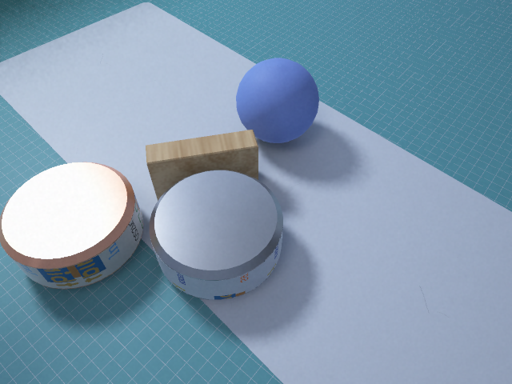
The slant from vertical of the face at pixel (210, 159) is 0°.
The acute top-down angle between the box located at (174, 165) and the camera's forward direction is 78°.
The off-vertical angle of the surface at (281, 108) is 28°.
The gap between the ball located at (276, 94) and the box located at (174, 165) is 13 mm.
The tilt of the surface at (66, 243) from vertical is 90°.
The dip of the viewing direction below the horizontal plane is 51°.
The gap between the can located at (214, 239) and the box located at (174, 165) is 5 mm.
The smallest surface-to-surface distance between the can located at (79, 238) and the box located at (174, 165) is 14 mm.
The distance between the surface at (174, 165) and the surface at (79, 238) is 77 mm.
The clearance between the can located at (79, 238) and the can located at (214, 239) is 12 mm.
